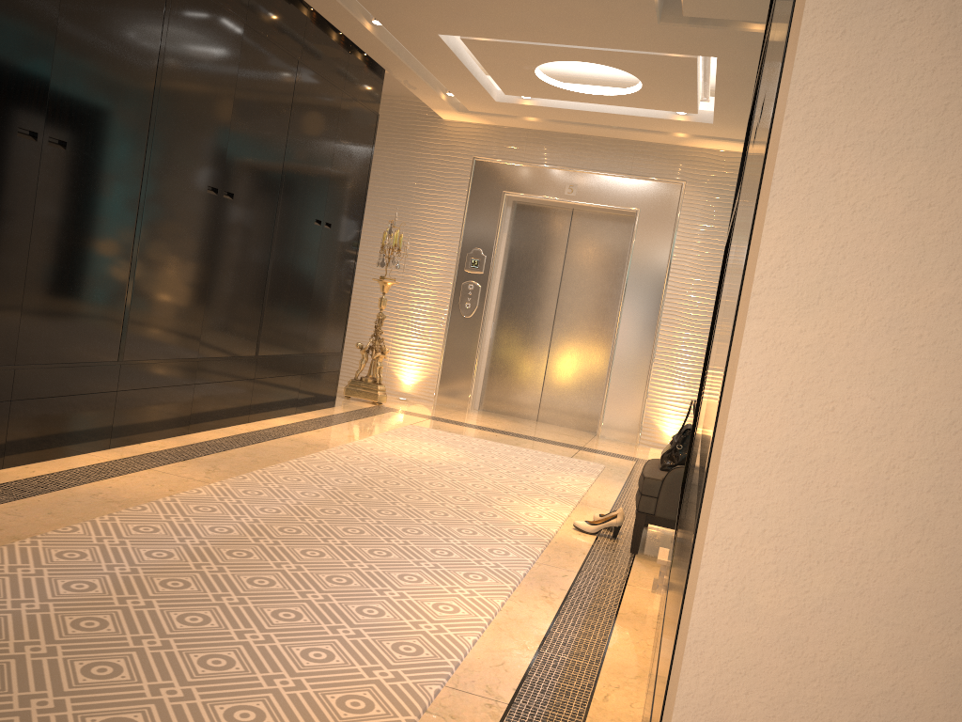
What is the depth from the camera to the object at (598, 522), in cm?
403.8
